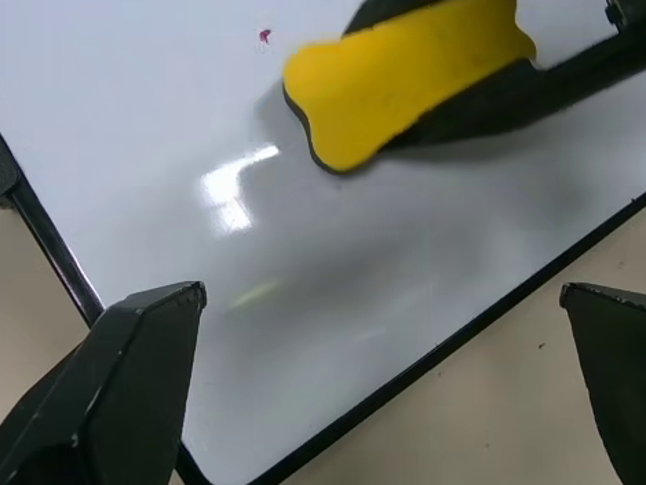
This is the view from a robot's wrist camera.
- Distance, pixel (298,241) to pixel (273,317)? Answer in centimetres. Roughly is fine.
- 2 centimetres
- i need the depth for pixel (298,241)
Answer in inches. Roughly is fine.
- 6 inches
